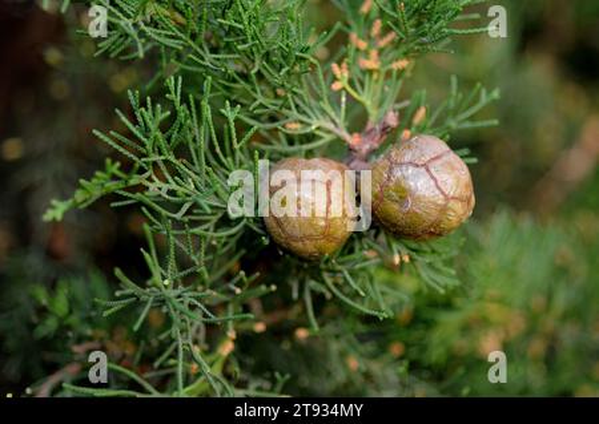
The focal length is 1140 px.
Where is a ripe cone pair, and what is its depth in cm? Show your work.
Pixel: (396, 197)
Edge pixels: (268, 226), (470, 178)
Apparent span = √((470 - 268)² + (226 - 178)²) = 208 px
Actual span ≈ 6.1 cm
Depth = focal length · actual span / apparent span = 1140 · 6.1 / 208 = 33.4 cm
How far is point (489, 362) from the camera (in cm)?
43.8
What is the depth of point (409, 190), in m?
0.334
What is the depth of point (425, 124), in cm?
37.0
